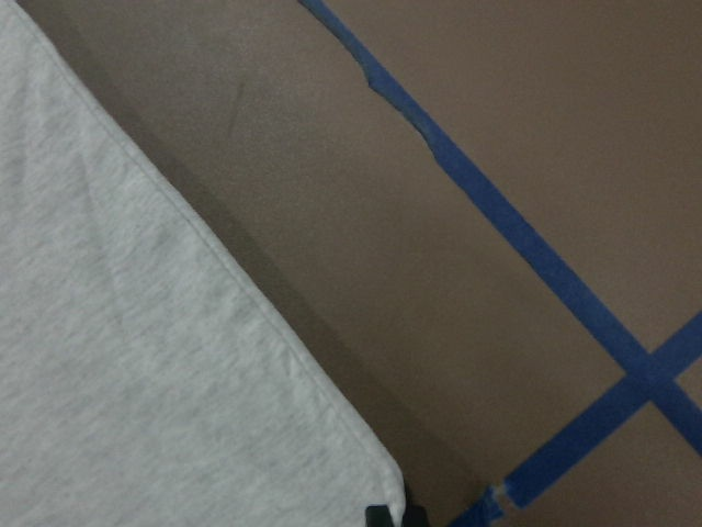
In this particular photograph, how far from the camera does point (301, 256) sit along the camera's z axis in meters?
0.182

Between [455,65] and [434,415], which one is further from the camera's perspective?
[455,65]

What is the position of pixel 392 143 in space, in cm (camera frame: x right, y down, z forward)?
(1.5, -4.5, 19.0)

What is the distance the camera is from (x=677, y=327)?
16.5 cm

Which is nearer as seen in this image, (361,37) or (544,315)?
(544,315)

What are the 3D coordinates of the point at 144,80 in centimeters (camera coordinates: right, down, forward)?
(-8.5, -7.4, 20.6)

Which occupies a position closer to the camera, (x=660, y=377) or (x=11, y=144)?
(x=660, y=377)

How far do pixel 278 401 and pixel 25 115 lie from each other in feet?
0.512

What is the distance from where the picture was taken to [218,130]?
19.7cm

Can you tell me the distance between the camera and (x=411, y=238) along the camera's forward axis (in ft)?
0.591

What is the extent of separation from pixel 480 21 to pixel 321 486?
18.1cm

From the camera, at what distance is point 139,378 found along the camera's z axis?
0.174 meters

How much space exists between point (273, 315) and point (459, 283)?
6.4 centimetres

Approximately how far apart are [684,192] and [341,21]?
0.144 m

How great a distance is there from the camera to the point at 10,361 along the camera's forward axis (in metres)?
0.179

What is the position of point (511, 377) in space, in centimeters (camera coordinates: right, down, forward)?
(5.2, 3.8, 16.6)

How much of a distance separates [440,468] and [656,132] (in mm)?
141

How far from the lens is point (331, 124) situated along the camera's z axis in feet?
0.637

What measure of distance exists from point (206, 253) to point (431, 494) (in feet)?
0.361

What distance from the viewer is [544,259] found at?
17.4 centimetres

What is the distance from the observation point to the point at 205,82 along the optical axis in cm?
20.3
